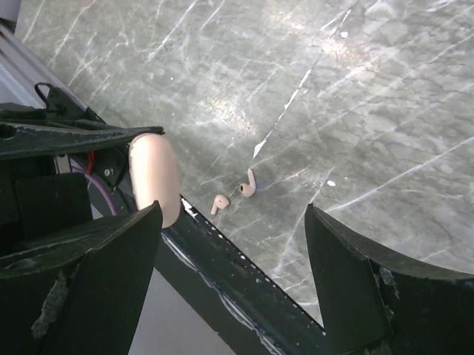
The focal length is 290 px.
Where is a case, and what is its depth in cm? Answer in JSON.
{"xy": [156, 178], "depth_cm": 14.9}
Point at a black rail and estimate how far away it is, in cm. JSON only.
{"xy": [244, 274], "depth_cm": 35.3}
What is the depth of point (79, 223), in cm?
21.2
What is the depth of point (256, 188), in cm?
33.3
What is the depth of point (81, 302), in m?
0.077
